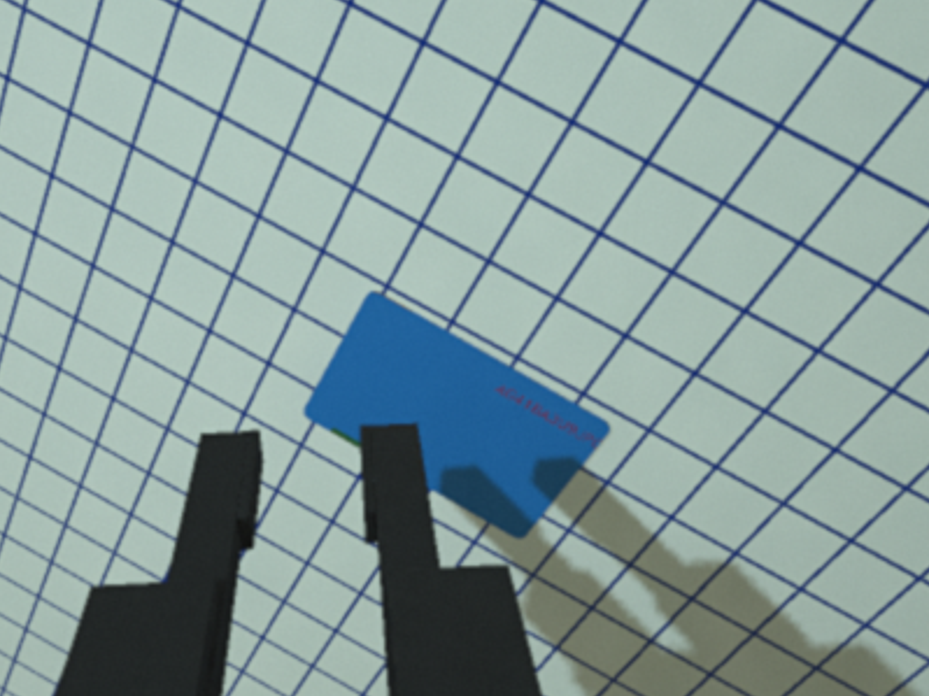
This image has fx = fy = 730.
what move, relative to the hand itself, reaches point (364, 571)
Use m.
0.014 metres to the right; 0.108 metres down; 0.053 metres forward
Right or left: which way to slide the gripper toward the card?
right
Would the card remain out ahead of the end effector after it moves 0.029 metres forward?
yes
